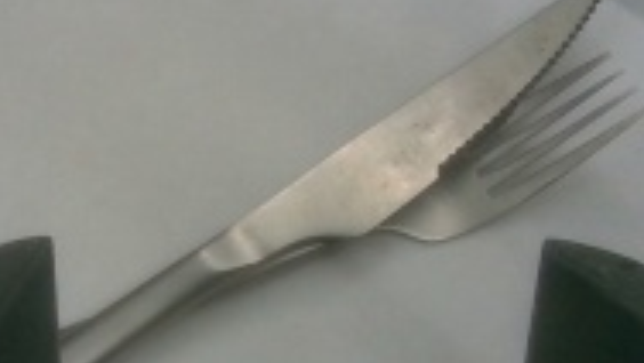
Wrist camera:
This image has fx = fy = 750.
The estimated depth of the knife at (x=392, y=155) from the camera is 18.6 cm.
The distance from the camera to pixel (x=149, y=25) is 21.7 cm.
Of the two, pixel (x=395, y=59) and pixel (x=453, y=309), the farther is pixel (x=395, y=59).
The distance from the camera to pixel (x=131, y=183) comes out to 19.7 cm.
